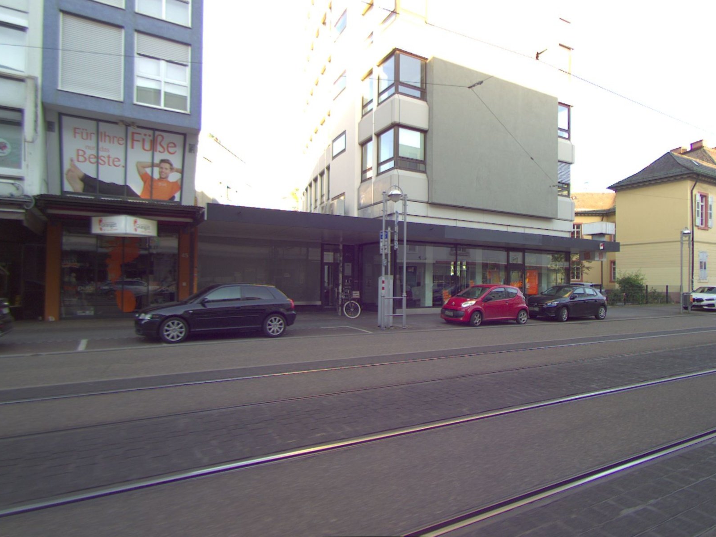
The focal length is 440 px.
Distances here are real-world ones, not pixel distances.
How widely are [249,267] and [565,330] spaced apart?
40.4 feet

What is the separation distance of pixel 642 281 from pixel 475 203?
68.4 ft

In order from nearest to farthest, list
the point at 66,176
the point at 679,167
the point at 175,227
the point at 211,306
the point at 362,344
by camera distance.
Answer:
the point at 362,344
the point at 211,306
the point at 66,176
the point at 175,227
the point at 679,167

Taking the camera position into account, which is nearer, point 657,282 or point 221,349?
point 221,349

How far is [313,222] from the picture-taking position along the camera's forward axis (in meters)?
15.3

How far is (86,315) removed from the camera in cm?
1550

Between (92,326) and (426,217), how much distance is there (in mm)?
13449

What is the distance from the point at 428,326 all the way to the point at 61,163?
1282cm

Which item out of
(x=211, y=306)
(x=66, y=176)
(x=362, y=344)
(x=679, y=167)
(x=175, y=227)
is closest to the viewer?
(x=362, y=344)

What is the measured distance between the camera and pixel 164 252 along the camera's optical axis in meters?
17.2

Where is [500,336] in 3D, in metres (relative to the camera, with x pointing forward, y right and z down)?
(11.53, 3.78, 1.74)

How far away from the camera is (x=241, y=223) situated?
605 inches

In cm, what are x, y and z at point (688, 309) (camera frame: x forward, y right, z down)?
(2268, 1760, 211)

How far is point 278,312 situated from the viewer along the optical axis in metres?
12.2

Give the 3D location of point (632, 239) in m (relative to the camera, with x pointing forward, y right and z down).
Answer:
(33.82, 21.60, -2.22)

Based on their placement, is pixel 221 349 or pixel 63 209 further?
pixel 63 209

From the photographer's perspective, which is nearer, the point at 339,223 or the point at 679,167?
the point at 339,223

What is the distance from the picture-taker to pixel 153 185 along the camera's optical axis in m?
15.9

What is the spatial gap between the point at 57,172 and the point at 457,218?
15737mm

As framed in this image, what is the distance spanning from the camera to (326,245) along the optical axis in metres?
25.5

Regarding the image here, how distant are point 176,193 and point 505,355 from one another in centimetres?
1322

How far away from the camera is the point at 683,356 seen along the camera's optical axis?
7.80 metres

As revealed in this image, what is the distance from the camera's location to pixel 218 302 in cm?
1143
